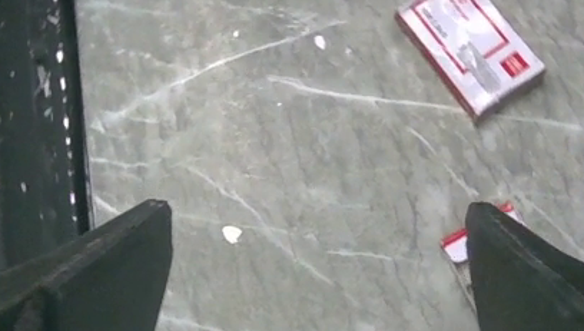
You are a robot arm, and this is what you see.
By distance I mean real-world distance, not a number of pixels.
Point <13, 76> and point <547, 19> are 29 cm apart.
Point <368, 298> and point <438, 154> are 8 cm apart.
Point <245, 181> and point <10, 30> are 17 cm apart.
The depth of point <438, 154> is 29 cm.
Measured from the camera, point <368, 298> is 29 cm away.
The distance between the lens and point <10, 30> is 36 cm.
